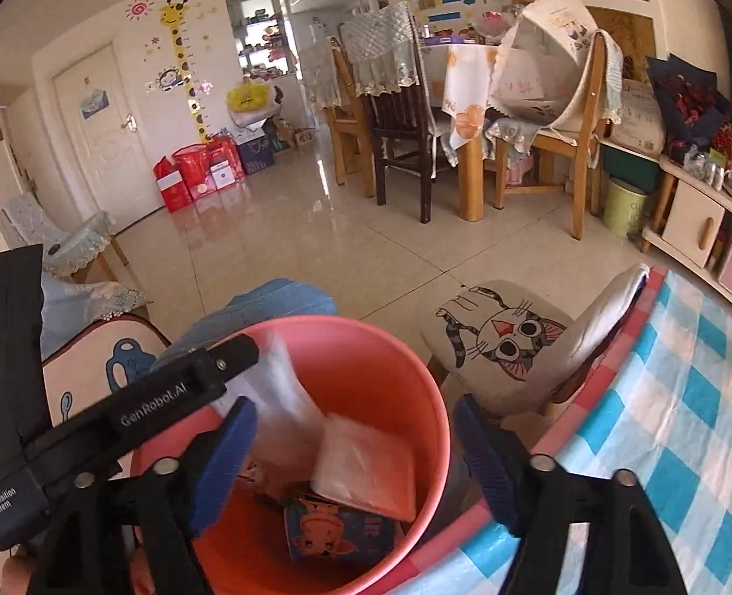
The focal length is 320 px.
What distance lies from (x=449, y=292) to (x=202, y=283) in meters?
1.068

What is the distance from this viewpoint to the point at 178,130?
2277 mm

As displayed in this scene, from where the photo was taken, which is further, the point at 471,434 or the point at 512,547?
the point at 512,547

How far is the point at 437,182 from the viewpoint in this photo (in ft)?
5.645

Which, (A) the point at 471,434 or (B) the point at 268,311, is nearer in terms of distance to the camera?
(A) the point at 471,434

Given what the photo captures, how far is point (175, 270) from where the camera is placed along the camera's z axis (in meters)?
1.495

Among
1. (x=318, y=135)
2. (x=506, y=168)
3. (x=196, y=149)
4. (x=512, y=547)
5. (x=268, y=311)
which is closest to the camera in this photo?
(x=512, y=547)

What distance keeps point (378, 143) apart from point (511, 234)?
736mm

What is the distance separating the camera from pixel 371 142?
1.405 meters

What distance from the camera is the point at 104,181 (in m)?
2.052

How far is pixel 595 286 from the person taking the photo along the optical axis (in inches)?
36.40

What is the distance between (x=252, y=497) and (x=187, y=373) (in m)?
0.239

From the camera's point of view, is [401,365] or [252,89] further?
[252,89]

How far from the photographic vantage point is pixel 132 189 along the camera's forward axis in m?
2.274

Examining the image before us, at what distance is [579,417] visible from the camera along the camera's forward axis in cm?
18.9

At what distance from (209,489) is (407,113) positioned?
1329mm

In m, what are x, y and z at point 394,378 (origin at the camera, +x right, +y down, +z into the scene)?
(0.020, 0.057, 0.219)

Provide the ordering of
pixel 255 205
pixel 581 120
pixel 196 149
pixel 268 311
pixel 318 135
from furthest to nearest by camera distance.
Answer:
1. pixel 318 135
2. pixel 196 149
3. pixel 255 205
4. pixel 581 120
5. pixel 268 311

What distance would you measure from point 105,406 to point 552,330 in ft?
1.947

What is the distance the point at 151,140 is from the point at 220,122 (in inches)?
27.38

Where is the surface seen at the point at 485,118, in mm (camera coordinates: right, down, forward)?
(524, -793, 1165)

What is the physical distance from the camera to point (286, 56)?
9.973 feet

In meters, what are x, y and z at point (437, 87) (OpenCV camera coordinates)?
(0.269, -0.787, 0.978)
